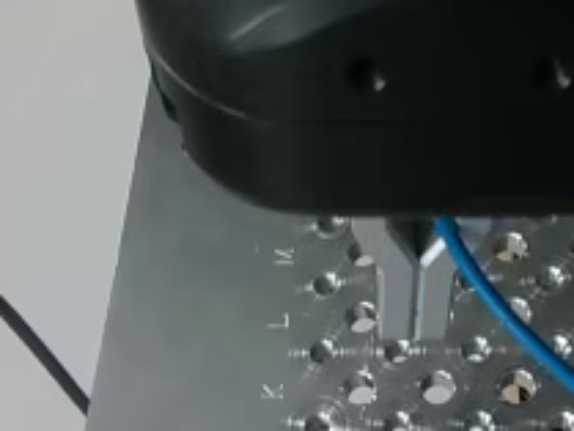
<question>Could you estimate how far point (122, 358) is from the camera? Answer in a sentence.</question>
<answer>The z-distance from the camera to point (122, 358) is 23 centimeters.</answer>
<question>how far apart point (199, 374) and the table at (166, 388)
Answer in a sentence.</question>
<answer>A straight line from point (199, 374) to the table at (166, 388) would be 1 centimeter long.</answer>
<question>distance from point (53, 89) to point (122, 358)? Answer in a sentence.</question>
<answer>The vector from point (53, 89) to point (122, 358) has a length of 12 centimeters.</answer>
